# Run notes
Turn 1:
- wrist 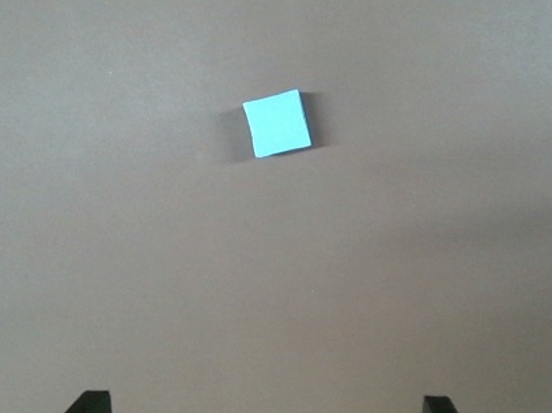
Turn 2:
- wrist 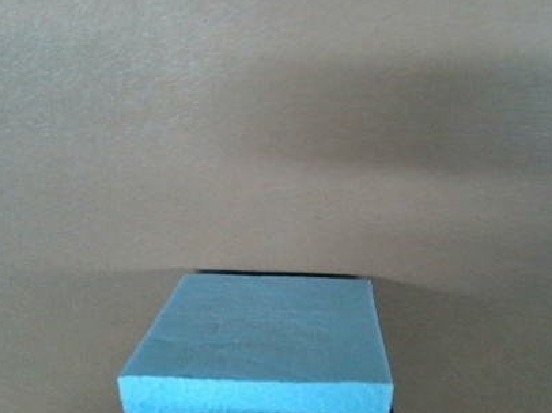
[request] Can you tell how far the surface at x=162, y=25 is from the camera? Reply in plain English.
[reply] The camera is separated from the surface at x=162, y=25 by 15.3 centimetres.
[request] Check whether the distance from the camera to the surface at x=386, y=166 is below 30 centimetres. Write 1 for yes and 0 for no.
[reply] 1
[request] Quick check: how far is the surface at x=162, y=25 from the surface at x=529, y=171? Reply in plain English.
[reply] The real-world distance between the surface at x=162, y=25 and the surface at x=529, y=171 is approximately 11.5 centimetres.
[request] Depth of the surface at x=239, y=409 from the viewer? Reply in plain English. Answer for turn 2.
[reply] The distance between the lens and the surface at x=239, y=409 is 11.9 centimetres.
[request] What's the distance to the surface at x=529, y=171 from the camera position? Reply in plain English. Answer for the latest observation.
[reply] The surface at x=529, y=171 sits 15.2 centimetres from the camera.
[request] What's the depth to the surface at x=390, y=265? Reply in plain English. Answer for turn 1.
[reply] The camera sees the surface at x=390, y=265 at a depth of 62.5 centimetres.
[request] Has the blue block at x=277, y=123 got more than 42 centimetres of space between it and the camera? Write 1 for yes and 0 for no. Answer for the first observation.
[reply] 1
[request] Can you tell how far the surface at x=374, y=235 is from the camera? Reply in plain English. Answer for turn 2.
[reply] The scene depth at the surface at x=374, y=235 is 16.1 centimetres.
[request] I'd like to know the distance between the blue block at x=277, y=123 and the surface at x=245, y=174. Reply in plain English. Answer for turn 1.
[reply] As the crow flies, the blue block at x=277, y=123 to the surface at x=245, y=174 is 9.0 centimetres.
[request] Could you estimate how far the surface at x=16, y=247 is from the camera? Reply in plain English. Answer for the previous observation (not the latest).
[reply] The depth of the surface at x=16, y=247 is 64.8 centimetres.
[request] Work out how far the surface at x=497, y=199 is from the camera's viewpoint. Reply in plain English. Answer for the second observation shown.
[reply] The estimated depth of the surface at x=497, y=199 from the camera is 15.5 centimetres.
